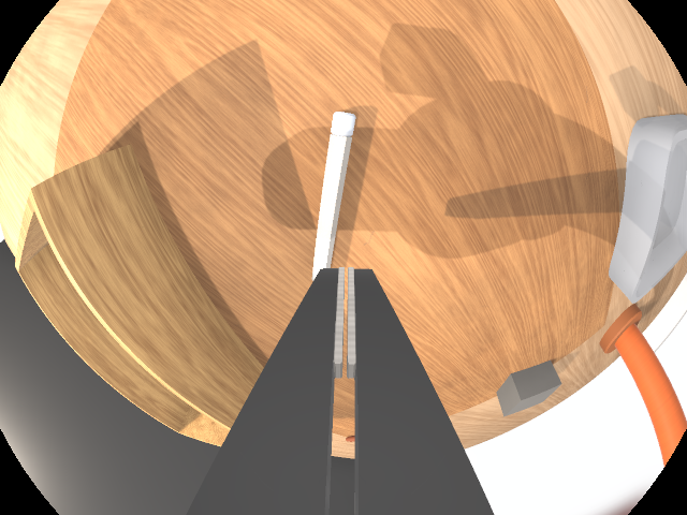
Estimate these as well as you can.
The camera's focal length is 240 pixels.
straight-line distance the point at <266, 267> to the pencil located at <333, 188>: 6.3cm
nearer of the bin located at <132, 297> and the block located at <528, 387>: the bin
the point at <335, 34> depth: 6.7cm
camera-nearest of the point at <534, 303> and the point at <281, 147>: the point at <281, 147>
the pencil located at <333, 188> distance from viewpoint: 9.7cm
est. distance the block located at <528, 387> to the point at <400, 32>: 32.4cm
